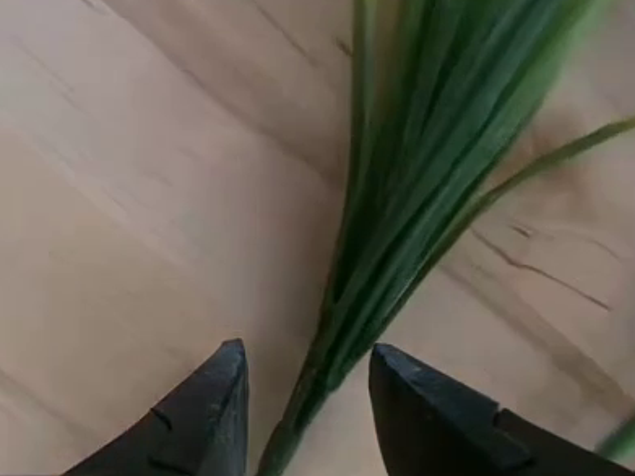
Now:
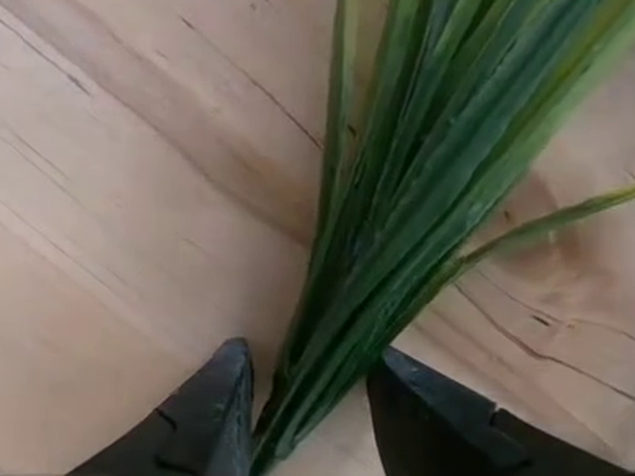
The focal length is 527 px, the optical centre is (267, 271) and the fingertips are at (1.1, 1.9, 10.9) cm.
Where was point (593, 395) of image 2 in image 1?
[569, 304]
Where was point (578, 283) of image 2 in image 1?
[558, 195]
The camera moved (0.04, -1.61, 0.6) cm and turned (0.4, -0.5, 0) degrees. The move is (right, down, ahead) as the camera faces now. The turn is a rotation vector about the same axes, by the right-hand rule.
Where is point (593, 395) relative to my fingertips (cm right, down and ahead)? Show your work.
In image 1: (569, 304)
Lens distortion: small
With the camera's turn undone = (569, 304) rotated by (-0.4, 0.5, 0) degrees = (575, 308)
Parallax in y = 308 - 395 = -87 px
Pixels from centre = 308 - 271 = 37 px
Depth = (focal length * move down - pixels from centre * move ahead) / parallax = (527 * (-1.61) - 37 * 0.6) / (-87) = (-848.47 - 22.2) / (-87) = -870.67 / (-87) = 10.0 cm
Right of the camera = (x - centre x) * depth / focal length = (593 - 267) * 10.0 / 527 = 6.2 cm
Down from the camera = (y - centre y) * depth / focal length = (395 - 271) * 10.0 / 527 = 2.4 cm
From the fingertips = (right, down, depth) - fingertips = (6.2, 2.4, 10.0) - (1.1, 1.9, 10.9) = (5.1, 0.5, -0.9) cm
Would closing now pinch that exact spot? no
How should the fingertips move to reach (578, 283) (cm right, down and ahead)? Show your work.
In image 1: (558, 195)
Lens distortion: small
With the camera's turn undone = (558, 195) rotated by (-0.4, 0.5, 0) degrees = (564, 198)
Parallax in y = 198 - 283 = -85 px
Pixels from centre = 198 - 271 = -73 px
Depth = (focal length * move down - pixels from centre * move ahead) / parallax = (527 * (-1.61) - (-73) * 0.6) / (-85) = (-848.47 - (-43.8)) / (-85) = -804.67 / (-85) = 9.5 cm
Right of the camera = (x - centre x) * depth / focal length = (578 - 267) * 9.5 / 527 = 5.6 cm
Down from the camera = (y - centre y) * depth / focal length = (283 - 271) * 9.5 / 527 = 0.2 cm
From the fingertips = (right, down, depth) - fingertips = (5.6, 0.2, 9.5) - (1.1, 1.9, 10.9) = (4.5, -1.7, -1.4) cm
Would closing now pinch that exact spot? no
